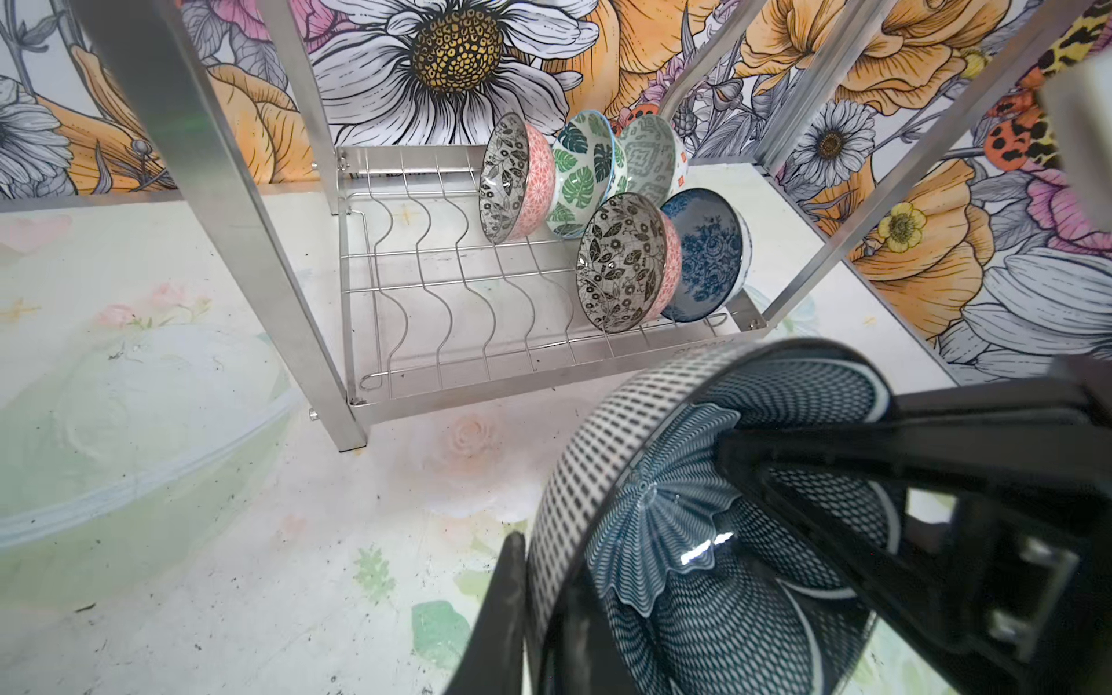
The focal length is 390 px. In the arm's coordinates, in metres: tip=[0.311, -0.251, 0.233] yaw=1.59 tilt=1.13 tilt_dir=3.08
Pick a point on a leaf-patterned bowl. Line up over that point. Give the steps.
Leaf-patterned bowl: pixel (588, 157)
Where the gripper would land: (538, 560)
Gap right in the image ≈ 0.081 m
Gap up in the image ≈ 0.408 m
Image right, in the arm's axes = (cos(yaw), sin(yaw)) = (cos(1.59), sin(1.59)) = (-0.019, 1.000)
Image up, in the arm's axes = (-sin(yaw), cos(yaw)) = (-1.000, -0.019)
Move = gap right * image right + gap up * image up = 0.081 * (-0.019, 1.000) + 0.408 * (-1.000, -0.019) = (-0.410, 0.073) m
Goal = tip + move = (0.311, -0.251) + (-0.410, 0.073) = (-0.099, -0.178) m
Distance to move = sqrt((-0.410)^2 + 0.073^2) = 0.416 m
Already lined up (within 0.02 m)? 0.416 >= 0.02, so no
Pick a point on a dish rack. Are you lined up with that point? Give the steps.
Dish rack: pixel (461, 314)
Where the gripper would land: (538, 560)
Gap right in the image ≈ -0.042 m
Gap up in the image ≈ 0.242 m
Image right, in the arm's axes = (cos(yaw), sin(yaw)) = (cos(1.59), sin(1.59)) = (-0.019, 1.000)
Image up, in the arm's axes = (-sin(yaw), cos(yaw)) = (-1.000, -0.019)
Move = gap right * image right + gap up * image up = -0.042 * (-0.019, 1.000) + 0.242 * (-1.000, -0.019) = (-0.241, -0.047) m
Goal = tip + move = (0.311, -0.251) + (-0.241, -0.047) = (0.070, -0.298) m
Distance to move = sqrt((-0.241)^2 + (-0.047)^2) = 0.246 m
Lined up (within 0.02 m)? 0.246 >= 0.02, so no
